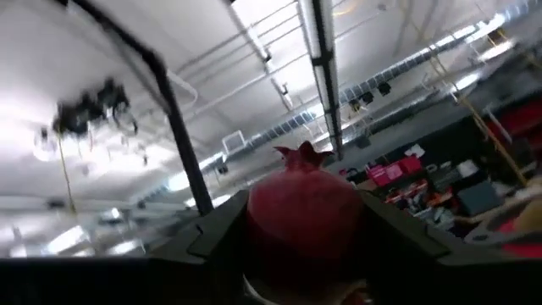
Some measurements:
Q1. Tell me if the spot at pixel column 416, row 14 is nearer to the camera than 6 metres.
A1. Yep.

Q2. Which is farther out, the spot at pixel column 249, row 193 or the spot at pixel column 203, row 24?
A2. The spot at pixel column 203, row 24.

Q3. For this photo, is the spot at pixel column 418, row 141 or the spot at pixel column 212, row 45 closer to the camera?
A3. The spot at pixel column 212, row 45.

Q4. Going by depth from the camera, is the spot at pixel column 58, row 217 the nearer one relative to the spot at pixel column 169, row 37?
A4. Nope.

